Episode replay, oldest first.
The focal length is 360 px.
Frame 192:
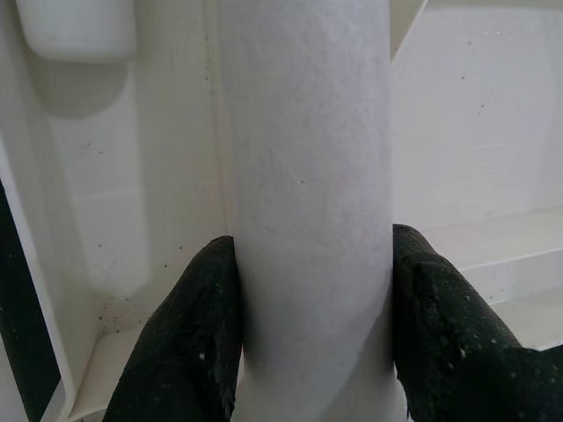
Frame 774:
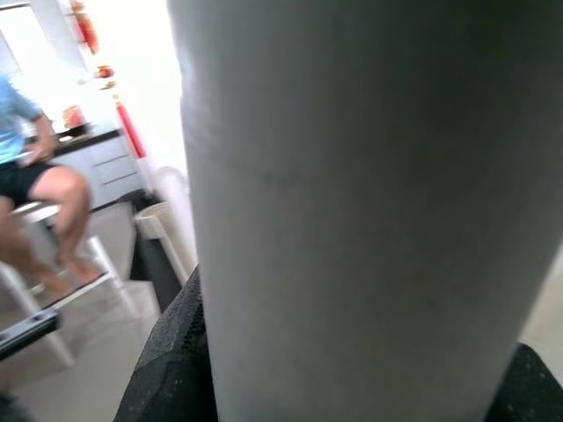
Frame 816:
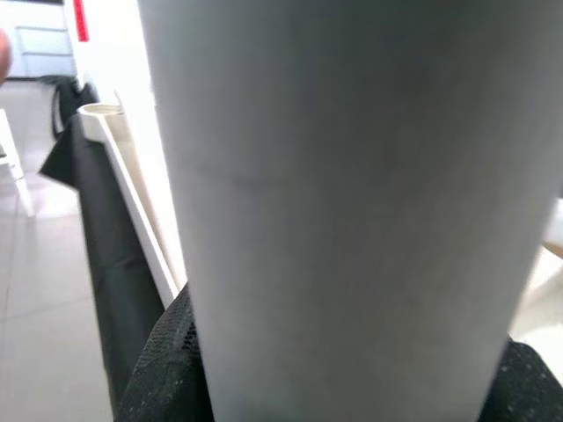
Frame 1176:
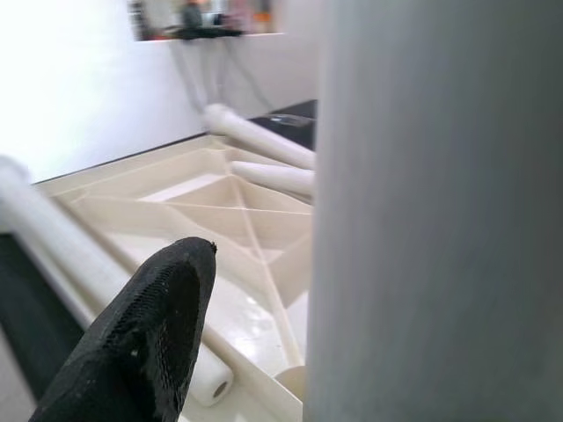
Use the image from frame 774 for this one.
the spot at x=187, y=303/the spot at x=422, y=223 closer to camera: the spot at x=422, y=223
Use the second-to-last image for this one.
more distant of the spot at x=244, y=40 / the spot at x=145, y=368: the spot at x=145, y=368
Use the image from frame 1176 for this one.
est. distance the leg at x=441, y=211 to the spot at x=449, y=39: 4.1 cm
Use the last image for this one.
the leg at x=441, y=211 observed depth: 5.2 cm
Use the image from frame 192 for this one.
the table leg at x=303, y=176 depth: 6.7 cm
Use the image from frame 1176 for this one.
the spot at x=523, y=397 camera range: 5.2 cm
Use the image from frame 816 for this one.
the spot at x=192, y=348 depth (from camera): 6.4 cm
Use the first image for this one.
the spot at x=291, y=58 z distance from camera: 6.4 cm
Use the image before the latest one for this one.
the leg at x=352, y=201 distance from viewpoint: 4.4 cm
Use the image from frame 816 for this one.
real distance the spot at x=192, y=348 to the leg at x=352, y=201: 4.0 cm
